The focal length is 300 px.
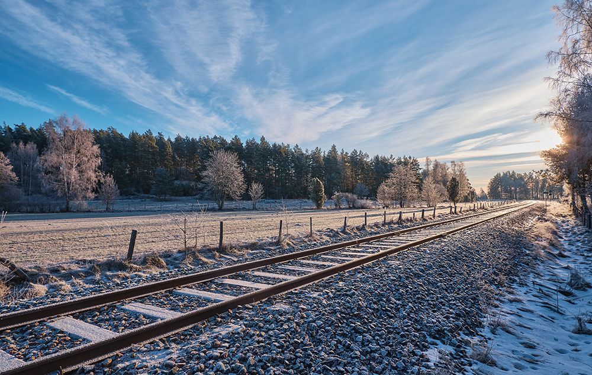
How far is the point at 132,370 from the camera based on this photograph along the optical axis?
3.42 m

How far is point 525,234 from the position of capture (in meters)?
18.6

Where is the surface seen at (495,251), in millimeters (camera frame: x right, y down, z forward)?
(8307, 2658, 12414)

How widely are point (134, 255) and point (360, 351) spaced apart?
8.88m

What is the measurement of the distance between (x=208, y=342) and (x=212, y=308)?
1.04m

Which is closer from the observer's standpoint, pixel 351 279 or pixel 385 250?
pixel 351 279

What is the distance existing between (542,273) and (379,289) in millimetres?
8425

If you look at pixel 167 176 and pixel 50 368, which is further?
pixel 167 176

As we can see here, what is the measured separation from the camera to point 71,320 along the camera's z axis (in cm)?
493

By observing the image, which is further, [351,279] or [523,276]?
[523,276]

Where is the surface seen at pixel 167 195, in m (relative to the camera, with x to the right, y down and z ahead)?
(-28.76, 1.72, 66.69)

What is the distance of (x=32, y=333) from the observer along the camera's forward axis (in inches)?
177

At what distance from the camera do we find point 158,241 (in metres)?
14.8

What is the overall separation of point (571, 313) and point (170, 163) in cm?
8032

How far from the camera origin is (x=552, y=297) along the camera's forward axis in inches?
330

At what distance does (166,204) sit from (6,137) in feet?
130

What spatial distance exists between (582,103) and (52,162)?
4751 cm

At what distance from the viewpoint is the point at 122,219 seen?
30.1 metres

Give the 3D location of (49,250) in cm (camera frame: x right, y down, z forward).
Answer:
(-1015, 258, 1229)

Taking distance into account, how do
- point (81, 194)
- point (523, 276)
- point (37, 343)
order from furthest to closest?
point (81, 194) > point (523, 276) > point (37, 343)

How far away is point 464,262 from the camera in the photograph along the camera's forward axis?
32.8 feet

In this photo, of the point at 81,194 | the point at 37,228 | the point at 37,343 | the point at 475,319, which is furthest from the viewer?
the point at 81,194

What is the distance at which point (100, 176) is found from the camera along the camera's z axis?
41.2 m
